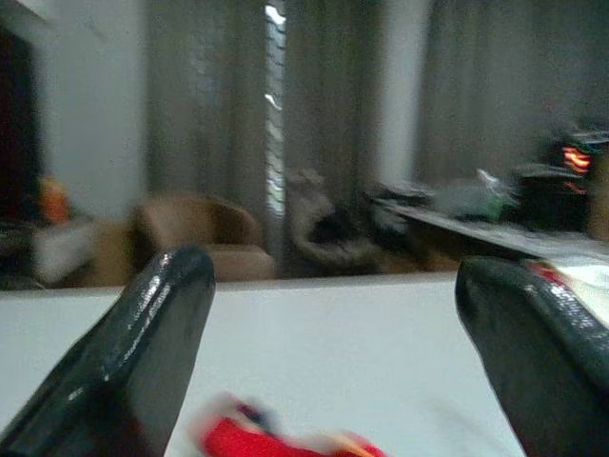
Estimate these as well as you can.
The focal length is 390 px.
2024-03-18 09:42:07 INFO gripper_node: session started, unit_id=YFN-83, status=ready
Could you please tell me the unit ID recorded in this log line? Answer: YFN-83
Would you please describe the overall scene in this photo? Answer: Two dark, shiny gripper fingers reach in over a white tabletop, where a blurred red item lies near the bottom edge. Behind the table is a dim room with a brown armchair, long grey curtains and a cluttered surface on the right. The whole image is quite blurry.
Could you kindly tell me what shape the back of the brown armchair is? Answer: The armchair has a rounded, curving back.
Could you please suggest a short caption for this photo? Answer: Blurry room seen past gripper fingers
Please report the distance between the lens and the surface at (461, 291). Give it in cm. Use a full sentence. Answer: The image puts the surface at (461, 291) at a depth of 9.8 centimeters.
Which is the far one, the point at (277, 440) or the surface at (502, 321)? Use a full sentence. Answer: Of the pair the point at (277, 440) and the surface at (502, 321), the one farther out is the point at (277, 440).
